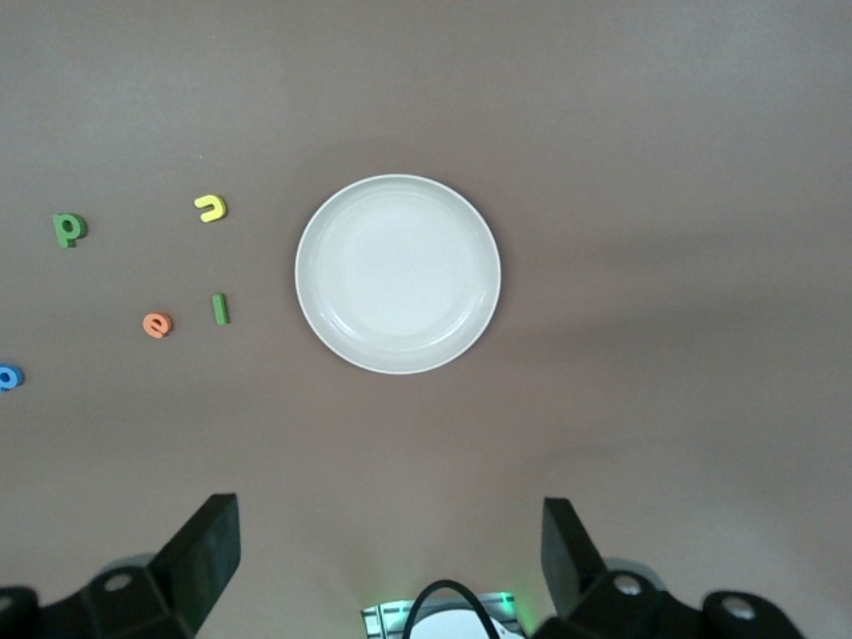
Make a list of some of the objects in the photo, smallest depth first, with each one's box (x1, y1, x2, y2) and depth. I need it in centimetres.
- green letter p: [53, 213, 87, 248], 50.0 cm
- white plate: [296, 174, 501, 374], 51.6 cm
- blue letter: [0, 363, 24, 393], 54.4 cm

